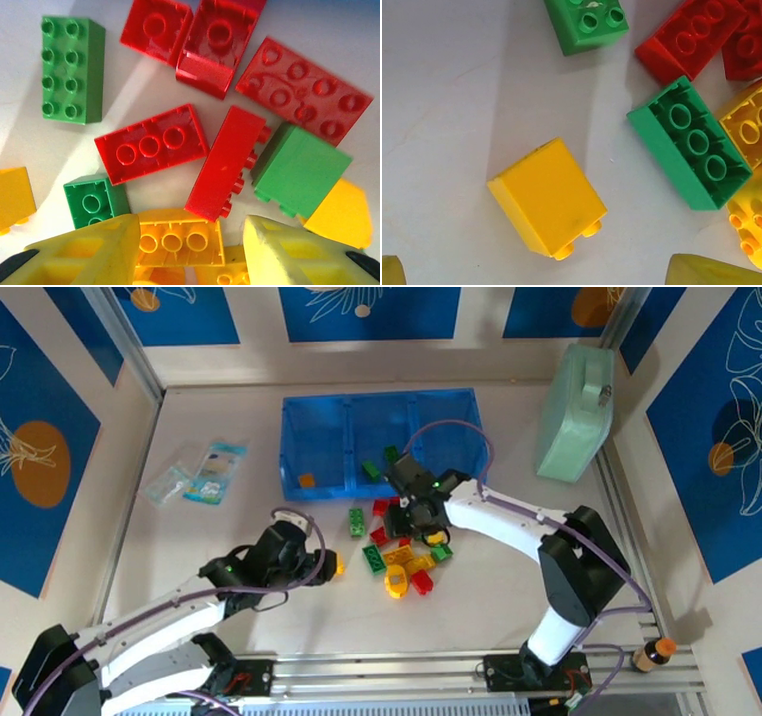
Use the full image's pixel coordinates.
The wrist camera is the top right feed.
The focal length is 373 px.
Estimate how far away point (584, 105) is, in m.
0.198
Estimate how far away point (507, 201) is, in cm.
15.5
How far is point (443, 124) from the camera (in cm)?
17.5
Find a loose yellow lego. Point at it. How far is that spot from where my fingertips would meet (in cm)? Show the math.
Where the fingertips would meet: at (535, 274), depth: about 9.4 cm
Loose yellow lego: at (547, 196), depth: about 15.0 cm
Forward = object depth - fingertip depth = 15.0 - 9.4 = 5.6 cm
Right of the fingertips: about 0.6 cm
Down from the fingertips: about -1.1 cm
Total distance = sqrt(forward^2 + right^2 + down^2) = sqrt(5.6^2 + 0.6^2 + (-1.1)^2) = 5.7 cm
